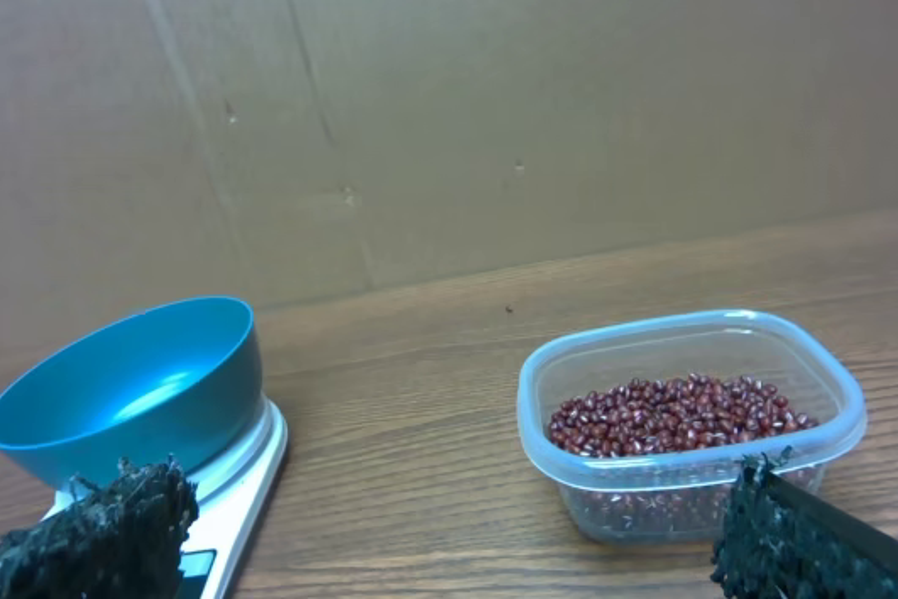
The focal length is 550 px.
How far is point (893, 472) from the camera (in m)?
0.288
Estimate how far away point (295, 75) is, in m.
0.557
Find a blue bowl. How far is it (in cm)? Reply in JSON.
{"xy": [144, 368], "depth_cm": 42.9}
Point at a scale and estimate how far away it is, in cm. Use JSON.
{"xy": [235, 478], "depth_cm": 35.4}
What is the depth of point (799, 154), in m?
0.563
